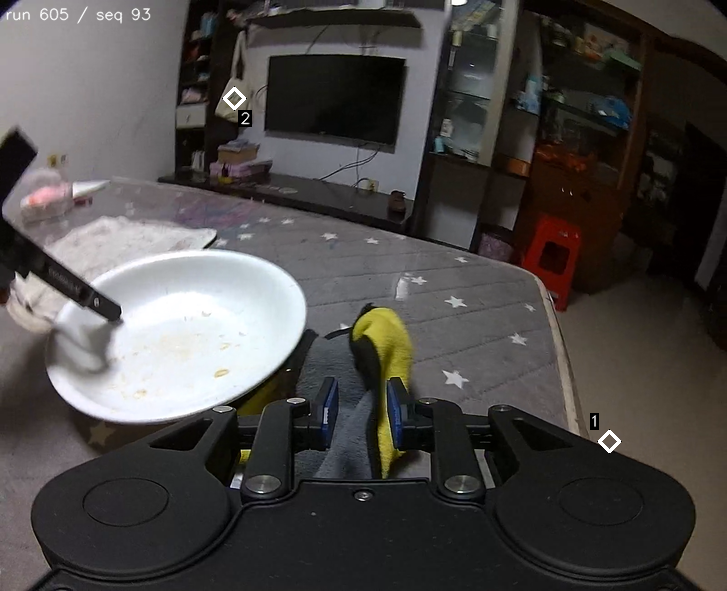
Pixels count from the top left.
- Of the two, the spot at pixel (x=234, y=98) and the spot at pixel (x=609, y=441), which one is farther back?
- It would be the spot at pixel (x=234, y=98).
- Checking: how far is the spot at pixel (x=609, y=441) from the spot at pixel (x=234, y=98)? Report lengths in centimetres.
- Approximately 312.7 cm.
